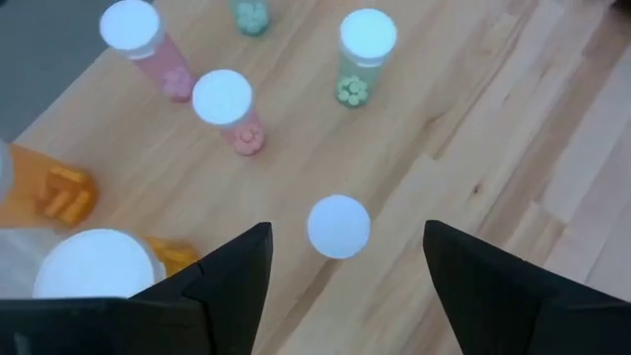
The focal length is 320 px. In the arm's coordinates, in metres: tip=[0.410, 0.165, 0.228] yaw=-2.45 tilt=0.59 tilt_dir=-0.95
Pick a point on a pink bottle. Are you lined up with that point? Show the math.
Pink bottle: pixel (339, 226)
Spot straight below the gripper: (341, 239)
Gap right in the image ≈ -0.001 m
Gap up in the image ≈ 0.006 m
Image right, in the arm's axes = (cos(yaw), sin(yaw)) = (cos(-2.45), sin(-2.45)) = (-0.770, -0.638)
Image up, in the arm's axes = (-sin(yaw), cos(yaw)) = (0.638, -0.770)
Move = gap right × image right + gap up × image up = -0.001 × (-0.770, -0.638) + 0.006 × (0.638, -0.770) = (0.005, -0.004) m
New position = tip + move = (0.410, 0.165) + (0.005, -0.004) = (0.415, 0.161) m
Length of the move = √(0.005² + (-0.004)²) = 0.006 m
Lined up (within 0.02 m)? 0.006 < 0.02, so yes
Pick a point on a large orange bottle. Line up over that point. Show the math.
Large orange bottle: pixel (94, 261)
Spot straight below the gripper: (341, 239)
Gap right in the image ≈ -0.094 m
Gap up in the image ≈ -0.009 m
Image right, in the arm's axes = (cos(yaw), sin(yaw)) = (cos(-2.45), sin(-2.45)) = (-0.770, -0.638)
Image up, in the arm's axes = (-sin(yaw), cos(yaw)) = (0.638, -0.770)
Move = gap right × image right + gap up × image up = -0.094 × (-0.770, -0.638) + (-0.009) × (0.638, -0.770) = (0.067, 0.067) m
New position = tip + move = (0.410, 0.165) + (0.067, 0.067) = (0.477, 0.232) m
Length of the move = √(0.067² + 0.067²) = 0.095 m
Lined up to begin with (within 0.02 m)? 0.095 ≥ 0.02, so no
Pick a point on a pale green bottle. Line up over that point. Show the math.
Pale green bottle: pixel (367, 35)
Spot straight below the gripper: (341, 239)
Gap right in the image ≈ 0.013 m
Gap up in the image ≈ 0.091 m
Image right, in the arm's axes = (cos(yaw), sin(yaw)) = (cos(-2.45), sin(-2.45)) = (-0.770, -0.638)
Image up, in the arm's axes = (-sin(yaw), cos(yaw)) = (0.638, -0.770)
Move = gap right × image right + gap up × image up = 0.013 × (-0.770, -0.638) + 0.091 × (0.638, -0.770) = (0.048, -0.078) m
New position = tip + move = (0.410, 0.165) + (0.048, -0.078) = (0.458, 0.087) m
Length of the move = √(0.048² + (-0.078)²) = 0.092 m
Lined up to begin with (within 0.02 m)? 0.092 ≥ 0.02, so no
